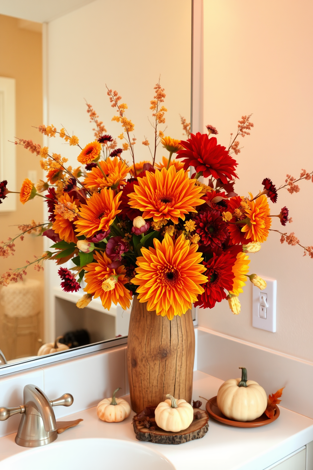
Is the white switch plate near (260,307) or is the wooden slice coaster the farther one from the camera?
the white switch plate
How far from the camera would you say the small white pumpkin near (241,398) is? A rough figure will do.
1.3 meters
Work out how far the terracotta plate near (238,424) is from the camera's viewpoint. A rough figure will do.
1.3 meters
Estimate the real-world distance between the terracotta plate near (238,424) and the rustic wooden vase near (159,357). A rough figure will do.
0.2 meters
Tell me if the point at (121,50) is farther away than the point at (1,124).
yes
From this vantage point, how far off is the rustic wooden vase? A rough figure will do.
1.3 meters
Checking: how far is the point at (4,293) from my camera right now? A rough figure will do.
1.3 meters
